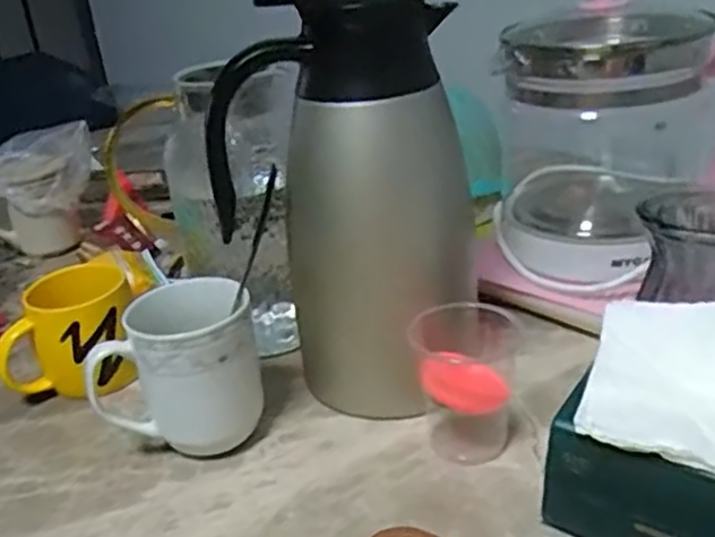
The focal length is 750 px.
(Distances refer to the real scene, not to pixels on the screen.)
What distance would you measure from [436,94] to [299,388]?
0.24 m

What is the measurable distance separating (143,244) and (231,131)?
31.1 centimetres

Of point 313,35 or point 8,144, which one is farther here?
point 8,144

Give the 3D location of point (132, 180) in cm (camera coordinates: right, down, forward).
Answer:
(-28.8, -11.3, 94.7)

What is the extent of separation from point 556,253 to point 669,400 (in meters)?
0.24

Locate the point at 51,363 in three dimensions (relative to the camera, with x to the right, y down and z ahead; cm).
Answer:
(-23.5, 7.3, 56.1)

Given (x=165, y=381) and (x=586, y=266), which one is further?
(x=586, y=266)

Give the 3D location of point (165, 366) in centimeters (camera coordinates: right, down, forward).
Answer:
(-11.9, 6.1, 45.7)

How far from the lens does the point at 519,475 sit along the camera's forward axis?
46.8cm

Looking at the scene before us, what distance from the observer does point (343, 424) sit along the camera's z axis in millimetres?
526

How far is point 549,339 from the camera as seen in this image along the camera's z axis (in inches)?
23.76

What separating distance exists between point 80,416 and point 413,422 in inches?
9.83

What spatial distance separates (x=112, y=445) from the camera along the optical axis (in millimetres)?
518

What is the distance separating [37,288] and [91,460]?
0.501 ft

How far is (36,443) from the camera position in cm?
52.8

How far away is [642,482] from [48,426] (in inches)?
16.01

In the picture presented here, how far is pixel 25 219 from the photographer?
0.79 meters

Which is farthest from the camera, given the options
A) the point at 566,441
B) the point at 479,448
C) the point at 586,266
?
the point at 586,266

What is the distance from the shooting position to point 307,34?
46.8 centimetres

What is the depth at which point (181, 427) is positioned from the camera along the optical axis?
48.6 cm

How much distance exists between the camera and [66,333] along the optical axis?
0.54 m

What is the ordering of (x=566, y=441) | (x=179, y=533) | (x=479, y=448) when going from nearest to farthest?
(x=566, y=441), (x=179, y=533), (x=479, y=448)

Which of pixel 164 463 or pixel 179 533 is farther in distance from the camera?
pixel 164 463
